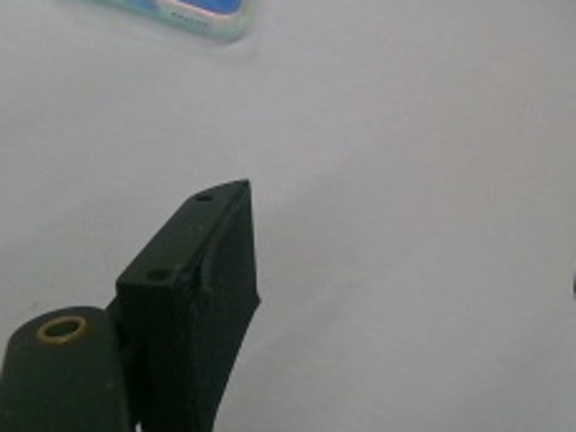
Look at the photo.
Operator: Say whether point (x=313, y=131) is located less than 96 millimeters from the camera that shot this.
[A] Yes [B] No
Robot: [B] No
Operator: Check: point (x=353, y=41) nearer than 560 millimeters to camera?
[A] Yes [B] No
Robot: [A] Yes
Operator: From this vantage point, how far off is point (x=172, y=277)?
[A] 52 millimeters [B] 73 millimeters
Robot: [B] 73 millimeters
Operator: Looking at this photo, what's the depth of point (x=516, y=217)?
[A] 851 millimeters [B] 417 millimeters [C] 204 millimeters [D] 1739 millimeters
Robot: [C] 204 millimeters
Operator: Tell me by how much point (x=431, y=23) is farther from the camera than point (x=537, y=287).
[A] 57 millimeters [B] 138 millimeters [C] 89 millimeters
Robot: [A] 57 millimeters
